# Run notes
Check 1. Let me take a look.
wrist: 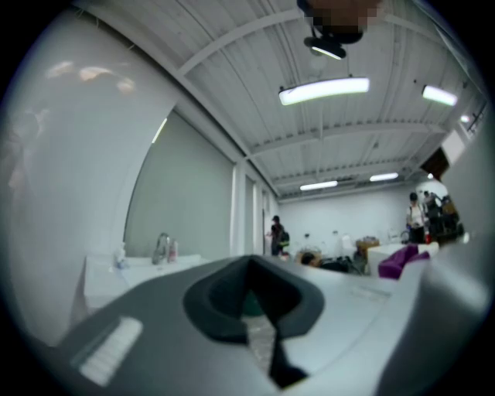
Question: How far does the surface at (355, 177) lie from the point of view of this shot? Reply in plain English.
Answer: From the viewpoint of this photo, the surface at (355, 177) is 3.28 m away.

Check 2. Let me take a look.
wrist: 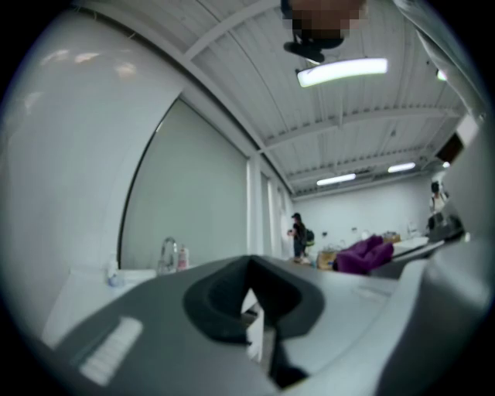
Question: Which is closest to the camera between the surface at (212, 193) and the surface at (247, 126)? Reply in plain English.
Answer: Out of the surface at (212, 193) and the surface at (247, 126), closest to the camera is the surface at (212, 193).

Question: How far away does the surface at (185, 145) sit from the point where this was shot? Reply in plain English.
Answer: From the lens, the surface at (185, 145) is about 1.06 m away.

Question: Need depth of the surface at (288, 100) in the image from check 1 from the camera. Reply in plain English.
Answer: The surface at (288, 100) in the image from check 1 sits 1.12 m from the camera.

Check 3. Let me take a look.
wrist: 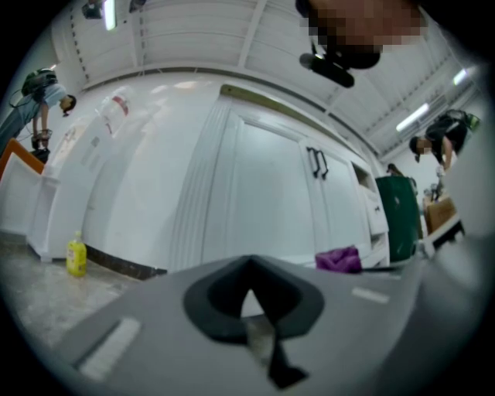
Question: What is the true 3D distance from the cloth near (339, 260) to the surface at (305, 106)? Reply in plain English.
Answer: Going straight from the cloth near (339, 260) to the surface at (305, 106) covers 2.64 m.

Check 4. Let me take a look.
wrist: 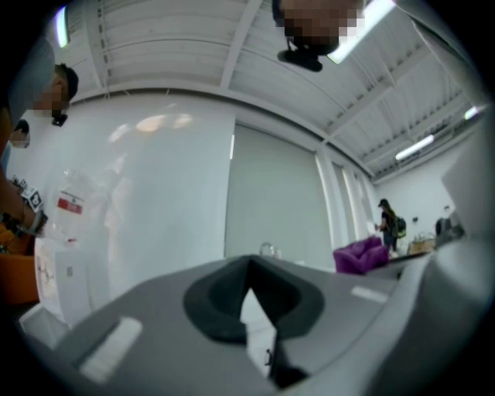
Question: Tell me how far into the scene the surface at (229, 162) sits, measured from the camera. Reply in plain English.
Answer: Seen from the camera, the surface at (229, 162) lies at a depth of 1.01 m.

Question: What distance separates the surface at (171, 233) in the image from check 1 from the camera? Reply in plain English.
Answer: From where the picture was taken, the surface at (171, 233) in the image from check 1 is about 1.05 m away.

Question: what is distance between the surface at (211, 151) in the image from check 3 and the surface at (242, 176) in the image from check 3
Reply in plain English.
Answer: Straight-line distance, the surface at (211, 151) in the image from check 3 to the surface at (242, 176) in the image from check 3: 0.09 m.

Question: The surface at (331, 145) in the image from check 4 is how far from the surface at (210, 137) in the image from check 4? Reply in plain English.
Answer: A string stretched from the surface at (210, 137) in the image from check 4 to the surface at (331, 145) in the image from check 4 would measure 2.23 m.

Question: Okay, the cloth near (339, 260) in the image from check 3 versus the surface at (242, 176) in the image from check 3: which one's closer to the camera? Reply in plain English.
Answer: Out of the cloth near (339, 260) in the image from check 3 and the surface at (242, 176) in the image from check 3, closest to the camera is the cloth near (339, 260) in the image from check 3.

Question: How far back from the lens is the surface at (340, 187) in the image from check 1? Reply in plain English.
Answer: The surface at (340, 187) in the image from check 1 is at a depth of 3.72 m.

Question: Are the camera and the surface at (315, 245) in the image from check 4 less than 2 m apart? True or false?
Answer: True.

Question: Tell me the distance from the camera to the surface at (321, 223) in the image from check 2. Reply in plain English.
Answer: The depth of the surface at (321, 223) in the image from check 2 is 3.86 m.

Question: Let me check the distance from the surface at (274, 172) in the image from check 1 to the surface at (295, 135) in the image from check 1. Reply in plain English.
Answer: Taking depth into account, the surface at (274, 172) in the image from check 1 and the surface at (295, 135) in the image from check 1 are 1.42 m apart.

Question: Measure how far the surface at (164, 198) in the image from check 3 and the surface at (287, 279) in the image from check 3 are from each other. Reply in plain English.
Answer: Measured in 3D, the distance from the surface at (164, 198) in the image from check 3 to the surface at (287, 279) in the image from check 3 is 0.75 m.

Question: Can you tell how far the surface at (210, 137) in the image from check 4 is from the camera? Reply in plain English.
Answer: The distance between the lens and the surface at (210, 137) in the image from check 4 is 1.02 m.

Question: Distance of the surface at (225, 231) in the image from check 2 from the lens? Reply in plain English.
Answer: The surface at (225, 231) in the image from check 2 sits 1.37 m from the camera.

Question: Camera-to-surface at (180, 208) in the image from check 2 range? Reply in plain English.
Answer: The image puts the surface at (180, 208) in the image from check 2 at a depth of 0.94 m.

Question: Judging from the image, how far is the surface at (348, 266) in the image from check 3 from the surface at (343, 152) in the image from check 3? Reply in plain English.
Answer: The estimated distance from the surface at (343, 152) in the image from check 3 to the surface at (348, 266) in the image from check 3 is 0.56 m.

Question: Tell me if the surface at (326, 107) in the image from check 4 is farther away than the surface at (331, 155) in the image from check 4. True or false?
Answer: False.

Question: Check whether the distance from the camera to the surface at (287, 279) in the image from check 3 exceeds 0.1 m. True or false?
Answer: False.

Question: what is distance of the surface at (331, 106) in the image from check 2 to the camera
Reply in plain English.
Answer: The surface at (331, 106) in the image from check 2 is at a depth of 1.35 m.

